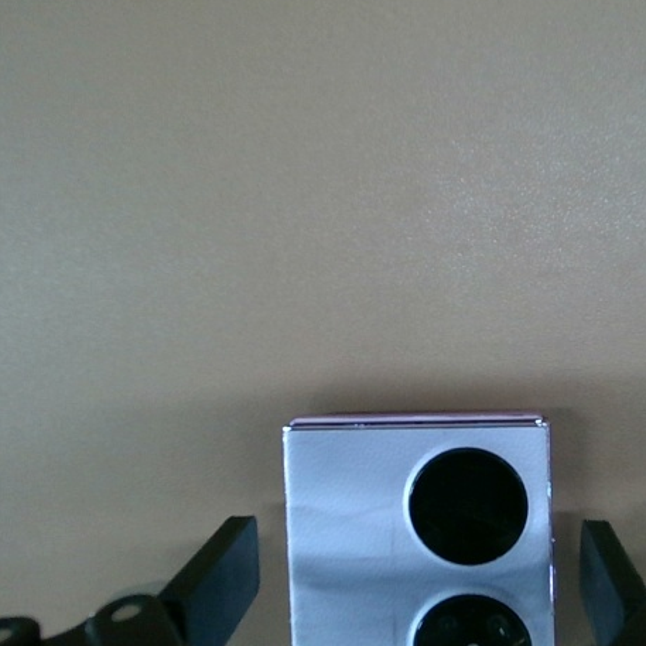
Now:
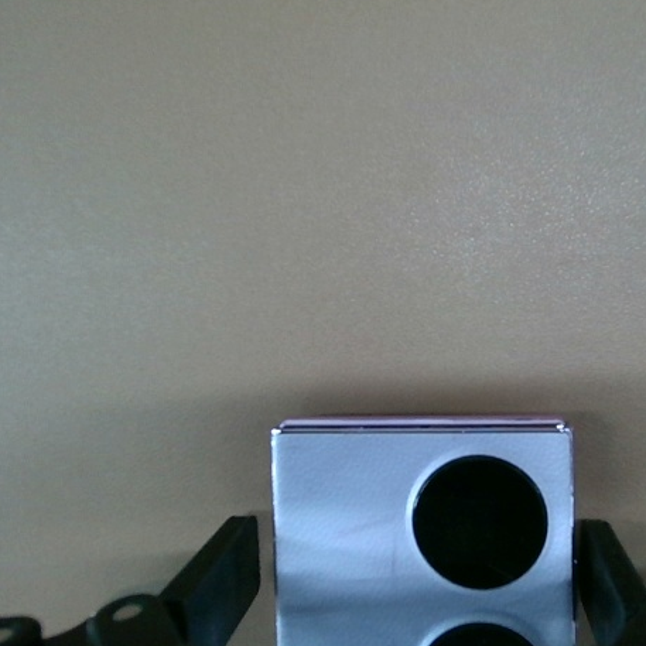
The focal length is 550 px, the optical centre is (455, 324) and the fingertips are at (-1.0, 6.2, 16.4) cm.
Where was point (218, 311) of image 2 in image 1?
[232, 321]
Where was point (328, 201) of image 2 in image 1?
[329, 221]
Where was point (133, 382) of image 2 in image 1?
[156, 386]
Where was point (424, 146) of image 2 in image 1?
[415, 171]
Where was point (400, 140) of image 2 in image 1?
[394, 166]
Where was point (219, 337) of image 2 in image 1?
[233, 344]
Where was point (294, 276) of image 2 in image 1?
[300, 289]
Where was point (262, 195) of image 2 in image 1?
[269, 216]
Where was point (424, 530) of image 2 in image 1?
[419, 514]
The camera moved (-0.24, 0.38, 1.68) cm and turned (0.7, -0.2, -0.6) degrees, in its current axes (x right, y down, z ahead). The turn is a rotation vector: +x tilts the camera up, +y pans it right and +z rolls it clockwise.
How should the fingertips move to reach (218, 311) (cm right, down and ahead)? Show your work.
In image 1: (232, 321)
Lens distortion: small
Without the rotation = (232, 321) rotated by (-0.7, 0.2, 0.6) degrees = (234, 325)
Parallax in x = 234 - 218 = 16 px
Pixels from centre = 234 - 455 = -221 px
Depth = (focal length * move right - pixels from centre * move ahead) / parallax = (550 * (-0.24) - (-221) * 1.68) / 16 = (-132 - (-371.28)) / 16 = 239.28 / 16 = 15.0 cm
Right of the camera = (x - centre x) * depth / focal length = (218 - 455) * 15.0 / 550 = -6.5 cm
Down from the camera = (y - centre y) * depth / focal length = (311 - 324) * 15.0 / 550 = -0.4 cm
From the fingertips = (right, down, depth) - fingertips = (-6.5, -0.4, 15.0) - (-1.0, 6.2, 16.4) = (-5.5, -6.6, -1.4) cm
Between the fingers? no
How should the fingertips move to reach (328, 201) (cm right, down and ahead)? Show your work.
In image 1: (329, 221)
Lens distortion: small
Without the rotation = (329, 221) rotated by (-0.7, 0.2, 0.6) degrees = (332, 227)
Parallax in y = 227 - 201 = 26 px
Pixels from centre = 227 - 324 = -97 px
Depth = (focal length * move down - pixels from centre * move ahead) / parallax = (550 * 0.38 - (-97) * 1.68) / 26 = (209 - (-162.96)) / 26 = 371.96 / 26 = 14.3 cm
Right of the camera = (x - centre x) * depth / focal length = (328 - 455) * 14.3 / 550 = -3.3 cm
Down from the camera = (y - centre y) * depth / focal length = (201 - 324) * 14.3 / 550 = -3.2 cm
From the fingertips = (right, down, depth) - fingertips = (-3.3, -3.2, 14.3) - (-1.0, 6.2, 16.4) = (-2.3, -9.4, -2.1) cm
Between the fingers? no
